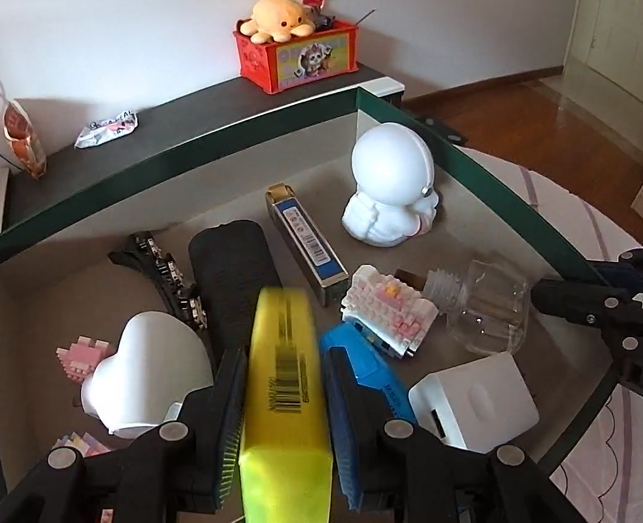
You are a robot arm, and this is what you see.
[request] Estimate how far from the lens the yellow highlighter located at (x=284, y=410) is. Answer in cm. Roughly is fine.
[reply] It's about 10 cm away.
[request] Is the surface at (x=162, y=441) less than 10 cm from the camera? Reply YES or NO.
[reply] YES.
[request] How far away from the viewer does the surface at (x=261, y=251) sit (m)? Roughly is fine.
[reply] Approximately 0.21 m.
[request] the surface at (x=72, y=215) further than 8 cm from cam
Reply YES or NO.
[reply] YES.
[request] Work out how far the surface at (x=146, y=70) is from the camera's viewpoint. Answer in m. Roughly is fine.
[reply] About 0.92 m.
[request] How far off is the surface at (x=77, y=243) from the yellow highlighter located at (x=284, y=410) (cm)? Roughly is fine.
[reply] 17 cm
